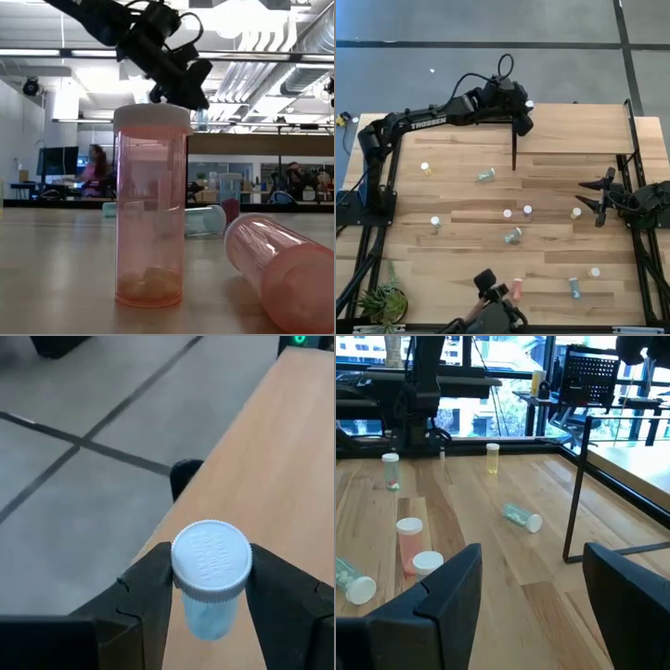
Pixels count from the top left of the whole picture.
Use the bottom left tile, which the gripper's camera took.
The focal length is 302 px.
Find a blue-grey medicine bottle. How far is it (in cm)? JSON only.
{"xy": [210, 579], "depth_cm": 8.9}
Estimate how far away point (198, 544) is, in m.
0.097
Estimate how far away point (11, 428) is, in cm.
211.2
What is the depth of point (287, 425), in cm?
26.6
